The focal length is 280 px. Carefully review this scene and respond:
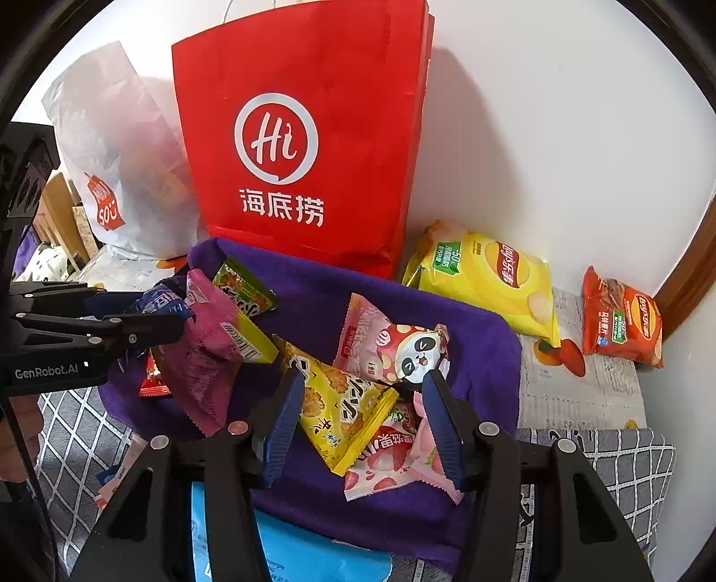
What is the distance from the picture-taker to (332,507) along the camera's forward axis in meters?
0.144

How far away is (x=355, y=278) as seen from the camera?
25.5 centimetres

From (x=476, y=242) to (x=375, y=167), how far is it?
157 millimetres

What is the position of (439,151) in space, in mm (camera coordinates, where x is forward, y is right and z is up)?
(259, 82, 165)

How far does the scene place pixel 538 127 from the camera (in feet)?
0.659

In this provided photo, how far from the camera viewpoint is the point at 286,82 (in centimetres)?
14.7

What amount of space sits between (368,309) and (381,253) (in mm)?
53

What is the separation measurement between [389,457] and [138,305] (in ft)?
0.643

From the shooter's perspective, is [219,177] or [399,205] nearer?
[399,205]

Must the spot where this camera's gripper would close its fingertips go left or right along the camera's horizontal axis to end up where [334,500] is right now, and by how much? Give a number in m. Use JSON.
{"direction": "left", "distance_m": 0.020}

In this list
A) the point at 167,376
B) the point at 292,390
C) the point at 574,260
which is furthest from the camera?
the point at 574,260

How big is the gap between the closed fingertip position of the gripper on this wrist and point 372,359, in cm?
6.1

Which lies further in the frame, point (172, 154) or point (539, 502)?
point (172, 154)

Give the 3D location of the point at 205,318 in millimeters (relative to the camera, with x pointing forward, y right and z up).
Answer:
(171, -111, -10)

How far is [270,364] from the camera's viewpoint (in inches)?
7.67

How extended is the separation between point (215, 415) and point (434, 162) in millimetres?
318

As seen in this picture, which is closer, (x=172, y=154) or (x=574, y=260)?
(x=172, y=154)

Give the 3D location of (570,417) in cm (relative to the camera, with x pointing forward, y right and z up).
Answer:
(19.9, 20.4, -11.1)

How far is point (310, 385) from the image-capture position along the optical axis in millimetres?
154

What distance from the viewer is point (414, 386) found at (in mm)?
190

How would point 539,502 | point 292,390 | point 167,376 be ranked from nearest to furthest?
point 539,502, point 292,390, point 167,376

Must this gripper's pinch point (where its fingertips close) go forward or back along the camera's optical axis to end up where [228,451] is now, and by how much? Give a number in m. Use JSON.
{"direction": "back", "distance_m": 0.069}

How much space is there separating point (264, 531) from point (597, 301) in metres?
0.404

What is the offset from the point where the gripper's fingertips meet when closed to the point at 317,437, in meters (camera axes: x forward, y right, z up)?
(0.021, -0.029, -0.043)

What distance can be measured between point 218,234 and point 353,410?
255 millimetres

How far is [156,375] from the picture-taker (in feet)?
0.600

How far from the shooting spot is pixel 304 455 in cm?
17.1
